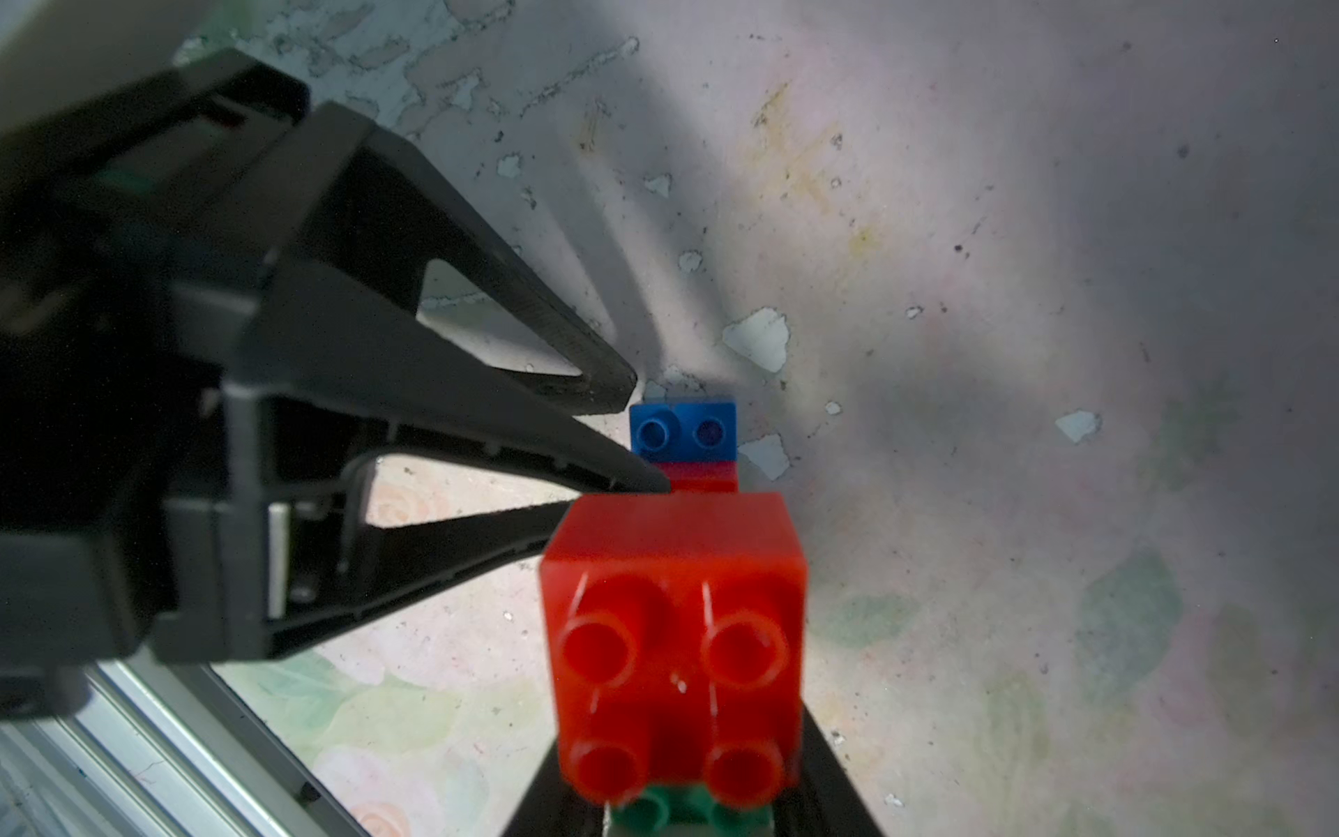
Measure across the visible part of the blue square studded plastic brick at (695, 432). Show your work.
Real size ≈ 3.0 cm
Edge pixels: (631, 432), (736, 432)
Size in pixels = 736 - 631 = 105 px
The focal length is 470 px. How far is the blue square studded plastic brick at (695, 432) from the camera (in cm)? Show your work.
Distance = focal length · real size / size in pixels = 470 · 3.0 / 105 = 13.4 cm
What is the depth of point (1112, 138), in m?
0.13
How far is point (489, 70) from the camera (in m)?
0.15
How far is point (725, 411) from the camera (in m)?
0.14
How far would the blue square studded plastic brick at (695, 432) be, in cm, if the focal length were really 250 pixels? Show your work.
Distance = focal length · real size / size in pixels = 250 · 3.0 / 105 = 7.1 cm
